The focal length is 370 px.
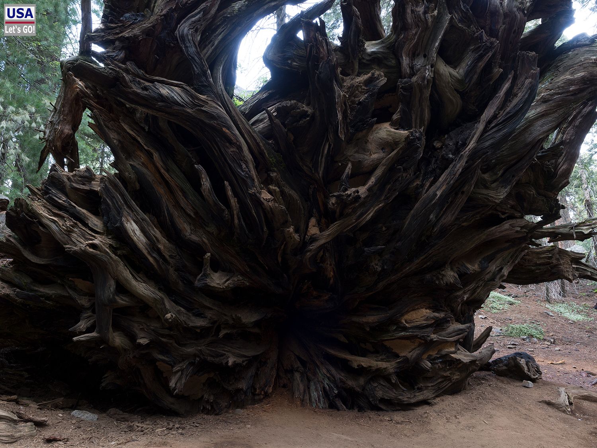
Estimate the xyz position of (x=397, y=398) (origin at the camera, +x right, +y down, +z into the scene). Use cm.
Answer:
(117, 206, 441)

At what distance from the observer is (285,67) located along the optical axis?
4.48m

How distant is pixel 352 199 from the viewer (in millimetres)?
3684

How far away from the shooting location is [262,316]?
14.3 ft

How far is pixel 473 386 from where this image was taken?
5102 millimetres

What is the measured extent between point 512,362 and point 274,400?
3655 mm

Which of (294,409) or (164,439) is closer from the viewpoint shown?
(164,439)

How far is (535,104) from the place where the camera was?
179 inches

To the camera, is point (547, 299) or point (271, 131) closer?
point (271, 131)

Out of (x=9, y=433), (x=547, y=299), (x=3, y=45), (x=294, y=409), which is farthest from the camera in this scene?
(x=547, y=299)

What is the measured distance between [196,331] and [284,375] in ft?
4.84

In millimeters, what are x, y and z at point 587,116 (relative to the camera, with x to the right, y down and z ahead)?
(3867, -1434, 5012)

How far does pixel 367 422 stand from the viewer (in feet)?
13.3

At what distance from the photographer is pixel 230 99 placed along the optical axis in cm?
397

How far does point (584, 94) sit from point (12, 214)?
6507 mm

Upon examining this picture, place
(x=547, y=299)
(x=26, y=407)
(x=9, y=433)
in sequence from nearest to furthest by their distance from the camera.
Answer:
(x=9, y=433) < (x=26, y=407) < (x=547, y=299)

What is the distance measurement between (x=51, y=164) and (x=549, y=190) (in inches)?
237

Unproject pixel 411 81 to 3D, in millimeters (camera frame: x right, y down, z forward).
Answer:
(1253, -1581, 4141)

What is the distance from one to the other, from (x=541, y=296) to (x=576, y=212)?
10796mm

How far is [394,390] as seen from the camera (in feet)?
14.6

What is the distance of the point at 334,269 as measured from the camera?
4352 millimetres

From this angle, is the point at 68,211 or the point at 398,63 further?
the point at 398,63

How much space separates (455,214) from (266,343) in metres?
2.79
